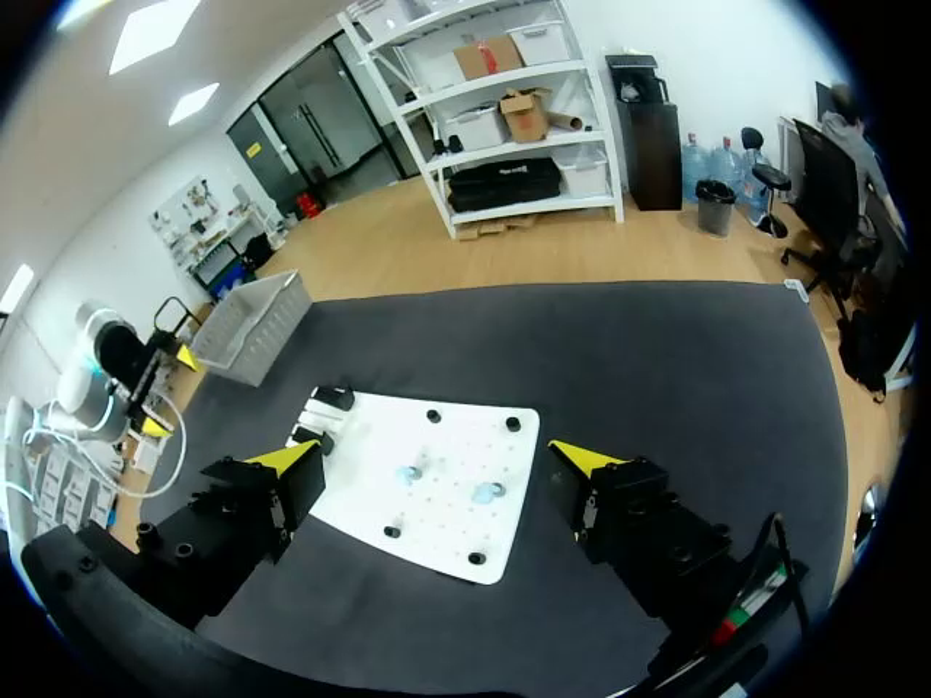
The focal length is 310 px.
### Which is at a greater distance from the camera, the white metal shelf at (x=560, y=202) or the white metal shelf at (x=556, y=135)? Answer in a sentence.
Of the pair the white metal shelf at (x=560, y=202) and the white metal shelf at (x=556, y=135), the one farther out is the white metal shelf at (x=560, y=202).

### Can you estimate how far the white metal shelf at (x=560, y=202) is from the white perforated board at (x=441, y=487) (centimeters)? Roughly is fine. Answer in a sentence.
The actual distance between the white perforated board at (x=441, y=487) and the white metal shelf at (x=560, y=202) is close to 184 cm.

